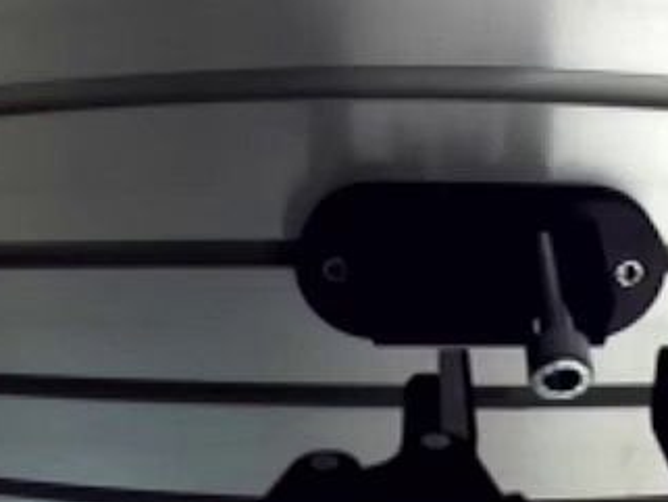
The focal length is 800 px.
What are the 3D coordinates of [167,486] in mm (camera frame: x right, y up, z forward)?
(-61, -84, 277)

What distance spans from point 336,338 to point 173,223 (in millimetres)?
60

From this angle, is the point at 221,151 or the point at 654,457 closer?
the point at 221,151

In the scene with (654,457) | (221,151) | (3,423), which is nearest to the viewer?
(221,151)

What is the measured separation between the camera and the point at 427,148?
0.705 ft

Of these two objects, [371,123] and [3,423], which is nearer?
[371,123]

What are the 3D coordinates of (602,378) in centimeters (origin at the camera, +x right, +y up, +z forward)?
(8.5, -4.0, 24.1)

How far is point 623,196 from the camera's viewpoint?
0.211 metres

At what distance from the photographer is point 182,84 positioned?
219 millimetres

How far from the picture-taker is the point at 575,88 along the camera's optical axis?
20.8 cm

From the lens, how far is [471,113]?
0.687 feet

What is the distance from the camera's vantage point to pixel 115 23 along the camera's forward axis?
207mm

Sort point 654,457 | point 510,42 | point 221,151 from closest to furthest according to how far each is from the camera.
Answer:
point 510,42
point 221,151
point 654,457

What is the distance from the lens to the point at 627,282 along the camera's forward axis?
214 mm

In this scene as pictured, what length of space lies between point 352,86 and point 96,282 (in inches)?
3.94

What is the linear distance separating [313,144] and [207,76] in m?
0.036

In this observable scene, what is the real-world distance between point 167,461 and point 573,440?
0.461 ft

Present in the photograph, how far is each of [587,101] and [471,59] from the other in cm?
3.4

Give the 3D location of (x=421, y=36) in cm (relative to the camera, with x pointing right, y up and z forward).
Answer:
(2.2, 5.6, 20.1)

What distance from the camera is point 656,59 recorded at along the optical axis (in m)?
0.196

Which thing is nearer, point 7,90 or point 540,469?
point 7,90

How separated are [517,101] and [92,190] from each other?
0.124 m

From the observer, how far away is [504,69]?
0.681 ft
